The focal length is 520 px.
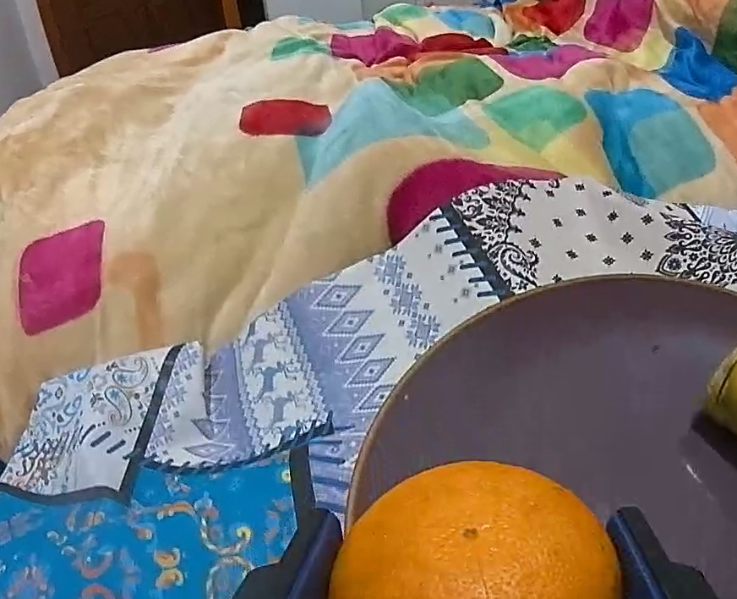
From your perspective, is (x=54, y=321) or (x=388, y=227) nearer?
(x=388, y=227)

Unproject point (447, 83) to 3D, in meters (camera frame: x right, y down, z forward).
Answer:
(0.071, -0.223, 0.497)

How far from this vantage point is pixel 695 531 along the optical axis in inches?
4.83

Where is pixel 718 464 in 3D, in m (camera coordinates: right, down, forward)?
(0.114, 0.052, 0.136)

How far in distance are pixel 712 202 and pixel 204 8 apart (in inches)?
90.26

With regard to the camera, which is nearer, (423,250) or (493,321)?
(493,321)

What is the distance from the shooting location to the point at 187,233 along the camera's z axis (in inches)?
14.00

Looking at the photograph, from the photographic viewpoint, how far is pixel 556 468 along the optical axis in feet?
0.491

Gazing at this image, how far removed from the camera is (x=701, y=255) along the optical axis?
0.237 m

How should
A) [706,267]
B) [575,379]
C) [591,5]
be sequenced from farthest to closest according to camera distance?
[591,5] → [706,267] → [575,379]

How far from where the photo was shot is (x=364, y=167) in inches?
12.66

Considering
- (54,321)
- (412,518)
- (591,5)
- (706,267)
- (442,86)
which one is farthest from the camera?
(591,5)

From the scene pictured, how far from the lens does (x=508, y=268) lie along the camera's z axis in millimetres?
262

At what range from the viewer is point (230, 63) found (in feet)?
2.045

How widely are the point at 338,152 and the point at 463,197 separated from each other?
3.86 inches

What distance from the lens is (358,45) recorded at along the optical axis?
28.26 inches

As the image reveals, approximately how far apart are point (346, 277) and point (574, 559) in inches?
9.41

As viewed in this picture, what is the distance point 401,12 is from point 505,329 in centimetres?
83.2

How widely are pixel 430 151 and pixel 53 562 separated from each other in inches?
11.73

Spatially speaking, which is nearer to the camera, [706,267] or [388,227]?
[706,267]

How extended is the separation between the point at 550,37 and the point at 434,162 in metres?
0.620

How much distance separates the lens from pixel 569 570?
0.255 ft

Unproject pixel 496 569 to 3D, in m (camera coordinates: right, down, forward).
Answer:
(0.021, 0.046, 0.078)
